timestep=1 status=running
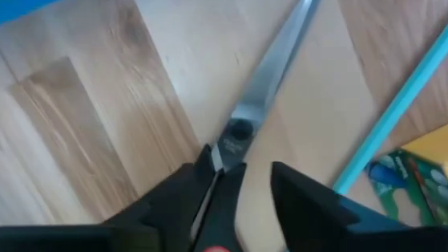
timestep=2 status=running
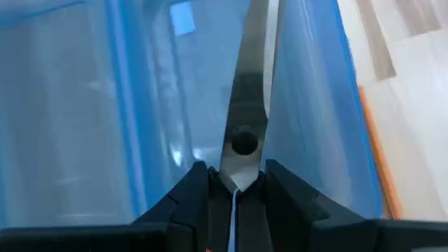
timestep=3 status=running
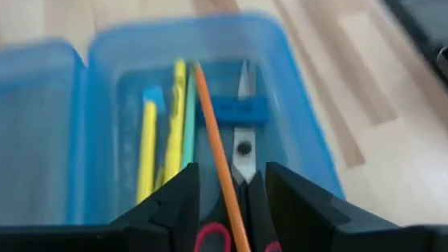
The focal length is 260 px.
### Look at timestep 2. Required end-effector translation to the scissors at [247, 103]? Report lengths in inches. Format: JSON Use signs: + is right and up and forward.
{"right_in": 0.1, "up_in": 1.3, "forward_in": -0.5}

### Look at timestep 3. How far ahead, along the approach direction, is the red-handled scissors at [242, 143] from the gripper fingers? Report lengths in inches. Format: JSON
{"answer_in": 3.0}

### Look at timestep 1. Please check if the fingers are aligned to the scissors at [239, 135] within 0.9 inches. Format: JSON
{"answer": true}

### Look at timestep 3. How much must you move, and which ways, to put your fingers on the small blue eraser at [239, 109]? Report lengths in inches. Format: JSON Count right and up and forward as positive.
{"right_in": 0.5, "up_in": 0.1, "forward_in": 3.5}

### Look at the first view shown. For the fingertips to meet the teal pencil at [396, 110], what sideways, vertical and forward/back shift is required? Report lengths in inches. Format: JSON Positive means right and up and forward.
{"right_in": 3.2, "up_in": 0.8, "forward_in": 1.0}

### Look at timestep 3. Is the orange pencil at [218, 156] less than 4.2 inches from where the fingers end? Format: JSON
{"answer": true}

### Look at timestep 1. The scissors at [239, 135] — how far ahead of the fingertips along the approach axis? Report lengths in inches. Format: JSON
{"answer_in": 1.0}

